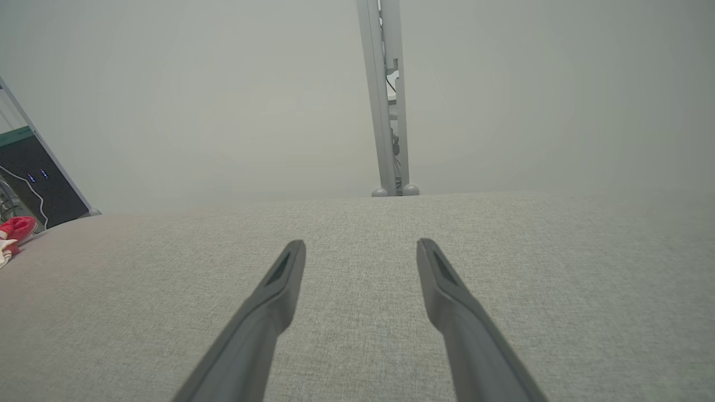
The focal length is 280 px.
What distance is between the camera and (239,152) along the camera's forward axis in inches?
25.87

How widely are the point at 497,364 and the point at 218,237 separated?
31.8 cm

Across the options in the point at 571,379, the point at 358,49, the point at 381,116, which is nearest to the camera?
the point at 571,379

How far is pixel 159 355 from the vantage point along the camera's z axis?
0.184 metres

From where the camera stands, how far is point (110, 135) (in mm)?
698

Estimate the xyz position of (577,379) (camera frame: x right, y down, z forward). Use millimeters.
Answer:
(113, 80, 136)

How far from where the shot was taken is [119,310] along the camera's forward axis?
22.9cm

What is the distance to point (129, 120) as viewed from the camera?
0.663 metres

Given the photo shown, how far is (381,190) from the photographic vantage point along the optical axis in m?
0.643

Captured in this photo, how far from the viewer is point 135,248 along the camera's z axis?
1.055ft

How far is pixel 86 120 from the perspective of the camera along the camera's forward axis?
0.685 metres

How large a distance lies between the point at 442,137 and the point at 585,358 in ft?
1.618

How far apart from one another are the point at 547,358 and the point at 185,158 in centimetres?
80.6

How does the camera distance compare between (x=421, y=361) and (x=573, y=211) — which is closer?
(x=421, y=361)

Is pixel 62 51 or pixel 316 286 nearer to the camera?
pixel 316 286

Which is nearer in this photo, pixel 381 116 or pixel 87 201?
pixel 381 116

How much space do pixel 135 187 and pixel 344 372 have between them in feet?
2.978

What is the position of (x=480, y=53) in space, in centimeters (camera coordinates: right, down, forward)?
(21.6, -29.8, 47.2)

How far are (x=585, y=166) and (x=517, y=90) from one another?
21.1 cm

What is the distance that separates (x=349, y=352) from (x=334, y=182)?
523mm

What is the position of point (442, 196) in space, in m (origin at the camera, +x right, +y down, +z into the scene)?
(0.106, -0.034, 0.340)

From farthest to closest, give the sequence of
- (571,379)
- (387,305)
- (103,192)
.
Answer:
(103,192) → (387,305) → (571,379)

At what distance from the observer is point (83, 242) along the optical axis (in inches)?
14.64
